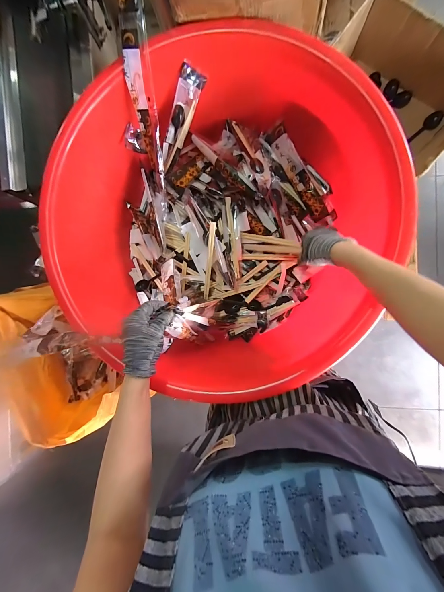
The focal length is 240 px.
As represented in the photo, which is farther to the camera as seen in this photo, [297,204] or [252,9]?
[297,204]

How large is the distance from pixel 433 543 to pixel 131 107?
0.71m

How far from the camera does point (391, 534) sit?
15.5cm

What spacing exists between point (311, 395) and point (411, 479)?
23.3 cm

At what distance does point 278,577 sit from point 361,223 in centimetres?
53.1

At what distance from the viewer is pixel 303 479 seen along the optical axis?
20.1cm

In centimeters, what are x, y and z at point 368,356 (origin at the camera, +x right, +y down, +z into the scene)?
(80.1, 33.1, 129.6)

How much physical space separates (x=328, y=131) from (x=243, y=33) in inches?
9.07

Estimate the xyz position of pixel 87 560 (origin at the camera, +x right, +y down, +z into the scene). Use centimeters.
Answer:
(-16.0, 31.4, 28.1)

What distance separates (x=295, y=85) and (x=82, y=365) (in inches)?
37.01

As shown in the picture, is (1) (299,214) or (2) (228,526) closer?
(2) (228,526)

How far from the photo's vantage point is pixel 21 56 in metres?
0.63

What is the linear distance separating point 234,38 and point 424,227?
1331mm

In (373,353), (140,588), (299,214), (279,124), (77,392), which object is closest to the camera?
(140,588)

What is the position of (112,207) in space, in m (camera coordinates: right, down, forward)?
(-0.277, -0.223, 0.598)

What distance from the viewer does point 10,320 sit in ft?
2.18

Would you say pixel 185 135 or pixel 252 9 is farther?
pixel 185 135

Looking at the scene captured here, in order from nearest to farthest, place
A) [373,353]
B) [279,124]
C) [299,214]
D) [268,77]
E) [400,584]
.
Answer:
[400,584], [268,77], [279,124], [299,214], [373,353]

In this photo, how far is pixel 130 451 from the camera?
34.5cm

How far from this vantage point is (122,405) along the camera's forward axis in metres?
0.36

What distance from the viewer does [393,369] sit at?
1201mm

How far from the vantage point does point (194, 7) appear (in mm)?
394

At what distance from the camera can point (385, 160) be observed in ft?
1.33
